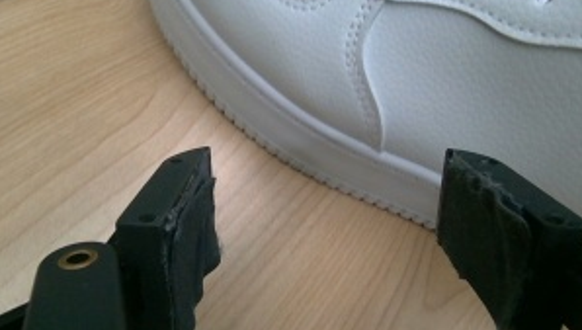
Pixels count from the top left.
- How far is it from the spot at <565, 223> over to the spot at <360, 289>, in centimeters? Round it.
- approximately 9 centimeters
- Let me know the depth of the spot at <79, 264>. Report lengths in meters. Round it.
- approximately 0.07 meters
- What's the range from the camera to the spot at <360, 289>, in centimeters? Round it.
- approximately 15 centimeters
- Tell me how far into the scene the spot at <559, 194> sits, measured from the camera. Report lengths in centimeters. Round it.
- approximately 11 centimeters
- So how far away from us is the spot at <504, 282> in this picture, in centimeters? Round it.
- approximately 8 centimeters
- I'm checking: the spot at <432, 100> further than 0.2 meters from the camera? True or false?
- false
